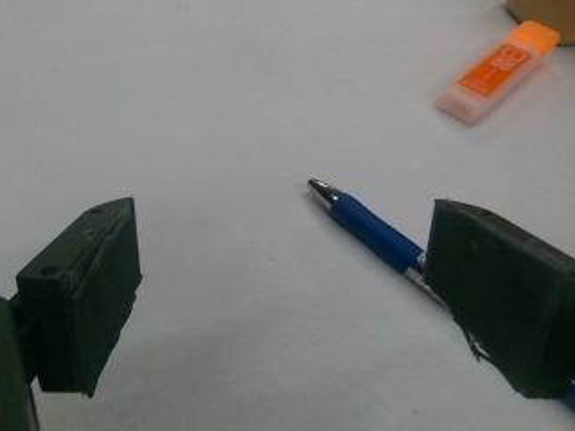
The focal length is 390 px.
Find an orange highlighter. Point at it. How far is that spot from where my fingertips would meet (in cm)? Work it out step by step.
Where the fingertips would meet: at (277, 222), depth ≈ 11.2 cm
Orange highlighter: at (471, 94), depth ≈ 21.3 cm
Ahead = object depth - fingertip depth = 21.3 - 11.2 = 10.1 cm
Right of the fingertips ≈ 11.6 cm
Down from the fingertips ≈ -6.9 cm
Distance = sqrt(ahead^2 + right^2 + down^2) = sqrt(10.1^2 + 11.6^2 + (-6.9)^2) = 16.9 cm
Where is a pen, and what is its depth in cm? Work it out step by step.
Location: (387, 241)
Edge pixels: (373, 250), (391, 227)
Apparent size = sqrt((391 - 373)^2 + (250 - 227)^2) = 29 px
True size ≈ 1.1 cm
Depth = focal length * true size / apparent size = 390 * 1.1 / 29 = 14.8 cm
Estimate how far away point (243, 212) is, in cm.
16.8
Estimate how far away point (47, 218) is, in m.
0.159
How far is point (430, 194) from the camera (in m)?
0.183
